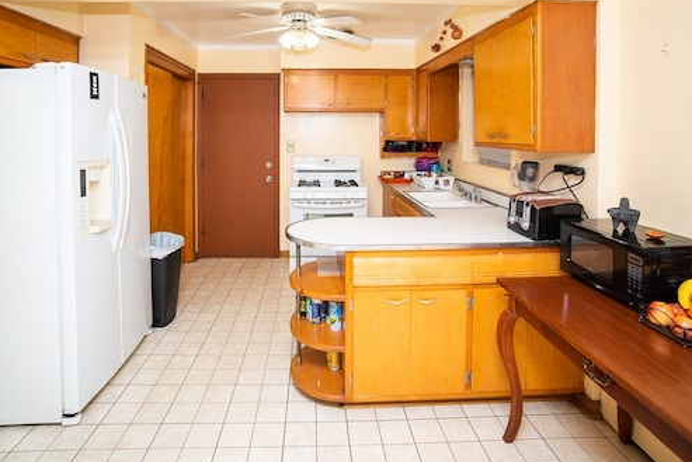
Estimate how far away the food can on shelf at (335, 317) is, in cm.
229.3
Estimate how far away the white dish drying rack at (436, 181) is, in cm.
393.4
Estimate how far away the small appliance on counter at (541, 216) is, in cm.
211.4
